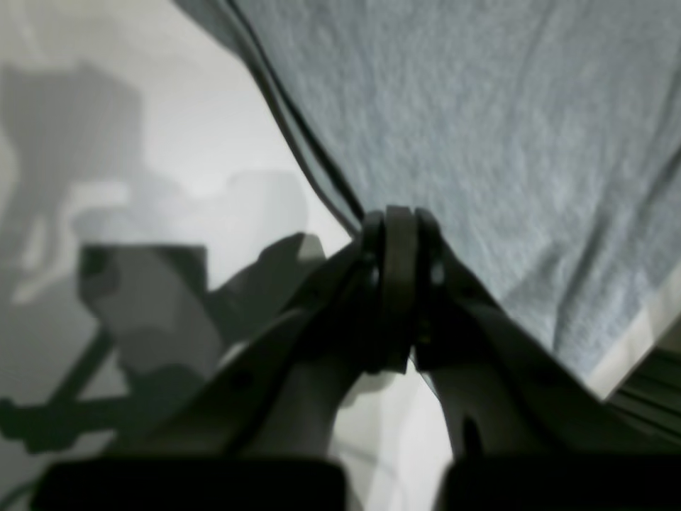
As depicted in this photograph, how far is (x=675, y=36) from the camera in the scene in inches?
10.50

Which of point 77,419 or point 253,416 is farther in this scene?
point 77,419

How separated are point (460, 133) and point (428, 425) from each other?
0.565ft

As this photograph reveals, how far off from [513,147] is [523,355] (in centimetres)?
19.4

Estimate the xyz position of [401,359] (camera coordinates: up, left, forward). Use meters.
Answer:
(-0.028, -0.017, 0.102)

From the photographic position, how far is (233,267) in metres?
0.189

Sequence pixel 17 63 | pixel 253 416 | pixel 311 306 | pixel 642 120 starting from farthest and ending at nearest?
pixel 642 120, pixel 17 63, pixel 311 306, pixel 253 416

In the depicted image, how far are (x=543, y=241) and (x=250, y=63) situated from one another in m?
0.197

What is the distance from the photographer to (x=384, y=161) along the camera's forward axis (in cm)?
20.2

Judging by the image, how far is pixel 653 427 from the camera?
0.297 m

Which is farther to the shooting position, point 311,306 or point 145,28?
point 145,28

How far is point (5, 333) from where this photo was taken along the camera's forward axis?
170mm

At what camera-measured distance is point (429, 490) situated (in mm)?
229

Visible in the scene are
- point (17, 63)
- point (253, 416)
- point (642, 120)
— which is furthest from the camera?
point (642, 120)

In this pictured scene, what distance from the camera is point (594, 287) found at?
0.251 m

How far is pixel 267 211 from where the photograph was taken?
0.191 m

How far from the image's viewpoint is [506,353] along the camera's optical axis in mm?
66

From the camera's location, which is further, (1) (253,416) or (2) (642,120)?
(2) (642,120)

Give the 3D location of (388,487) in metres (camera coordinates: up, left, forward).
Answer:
(-0.135, -0.028, 0.221)

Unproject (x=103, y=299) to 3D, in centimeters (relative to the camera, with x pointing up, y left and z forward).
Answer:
(-1.9, 9.9, 17.8)

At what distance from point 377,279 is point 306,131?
0.117 metres

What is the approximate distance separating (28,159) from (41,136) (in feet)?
0.034

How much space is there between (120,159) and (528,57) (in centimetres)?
22.8
